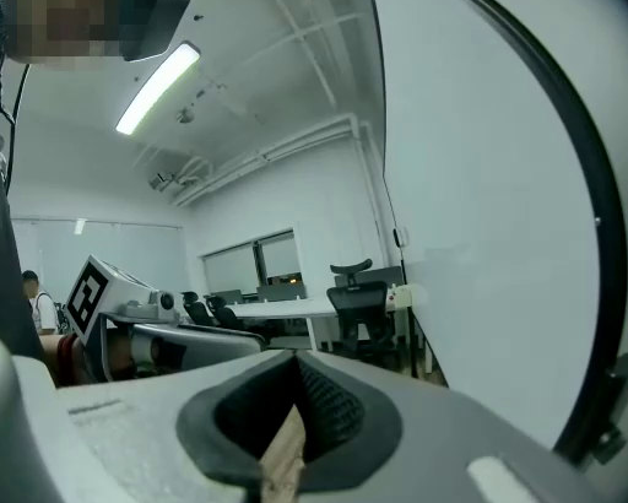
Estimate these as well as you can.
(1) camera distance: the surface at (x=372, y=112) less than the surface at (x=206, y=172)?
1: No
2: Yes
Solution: 2
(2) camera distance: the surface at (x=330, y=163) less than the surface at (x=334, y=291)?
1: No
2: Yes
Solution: 1
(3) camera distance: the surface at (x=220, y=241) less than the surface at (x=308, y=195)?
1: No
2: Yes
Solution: 1
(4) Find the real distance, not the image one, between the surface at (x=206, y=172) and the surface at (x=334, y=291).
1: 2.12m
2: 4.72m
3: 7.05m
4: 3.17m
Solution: 4
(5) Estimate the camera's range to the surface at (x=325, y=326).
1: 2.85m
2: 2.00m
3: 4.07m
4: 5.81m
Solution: 1
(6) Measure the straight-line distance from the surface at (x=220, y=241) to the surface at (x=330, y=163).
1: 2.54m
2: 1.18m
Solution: 1
